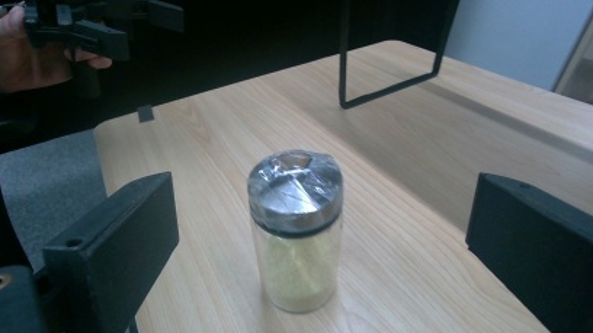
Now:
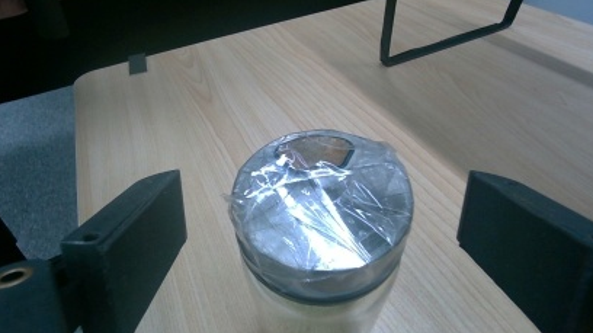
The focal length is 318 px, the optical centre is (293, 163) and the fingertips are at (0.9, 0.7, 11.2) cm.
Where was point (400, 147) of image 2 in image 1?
[355, 167]
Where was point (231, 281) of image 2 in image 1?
[238, 264]
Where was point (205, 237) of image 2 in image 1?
[215, 237]
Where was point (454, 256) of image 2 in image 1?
[392, 237]
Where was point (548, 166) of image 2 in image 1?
[460, 175]
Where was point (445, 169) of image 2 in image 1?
[388, 181]
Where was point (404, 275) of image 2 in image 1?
[359, 252]
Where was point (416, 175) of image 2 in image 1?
[366, 186]
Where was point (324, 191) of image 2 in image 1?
[296, 179]
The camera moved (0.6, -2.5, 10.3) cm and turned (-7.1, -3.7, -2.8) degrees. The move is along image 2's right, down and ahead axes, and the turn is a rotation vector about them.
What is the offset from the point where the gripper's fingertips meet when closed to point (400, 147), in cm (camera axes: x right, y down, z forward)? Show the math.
Same point in image 1: (355, 167)
Lens distortion: small
Without the rotation = (355, 167) rotated by (7.1, 3.7, 2.8) degrees = (378, 131)
Disparity in x = 378 - 400 = -22 px
Pixels from centre = 378 - 293 = 85 px
Depth = (focal length × move right - pixels from centre × move ahead) / disparity = (318 × 0.6 - 85 × 10.3) / (-22) = (190.8 - 875.5) / (-22) = -684.7 / (-22) = 31.1 cm
Right of the camera = (x - centre x) × depth / focal length = (400 - 293) × 31.1 / 318 = 10.5 cm
Down from the camera = (y - centre y) × depth / focal length = (147 - 163) × 31.1 / 318 = -1.6 cm
Offset = (right, down, depth) - fingertips = (10.5, -1.6, 31.1) - (0.9, 0.7, 11.2) = (9.6, -2.3, 19.9) cm
Would the fingertips close on that exact spot? no
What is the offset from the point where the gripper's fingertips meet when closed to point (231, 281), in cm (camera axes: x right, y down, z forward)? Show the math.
Same point in image 1: (238, 264)
Lens distortion: small
Without the rotation = (238, 264) rotated by (7.1, 3.7, 2.8) degrees = (257, 219)
Disparity in y = 219 - 281 = -62 px
Pixels from centre = 219 - 163 = 56 px
Depth = (focal length × move down - pixels from centre × move ahead) / disparity = (318 × (-2.5) - 56 × 10.3) / (-62) = (-795 - 576.8) / (-62) = -1371.8 / (-62) = 22.1 cm
Right of the camera = (x - centre x) × depth / focal length = (231 - 293) × 22.1 / 318 = -4.3 cm
Down from the camera = (y - centre y) × depth / focal length = (281 - 163) × 22.1 / 318 = 8.2 cm
Offset = (right, down, depth) - fingertips = (-4.3, 8.2, 22.1) - (0.9, 0.7, 11.2) = (-5.2, 7.5, 10.9) cm
Would the fingertips close on that exact spot? no
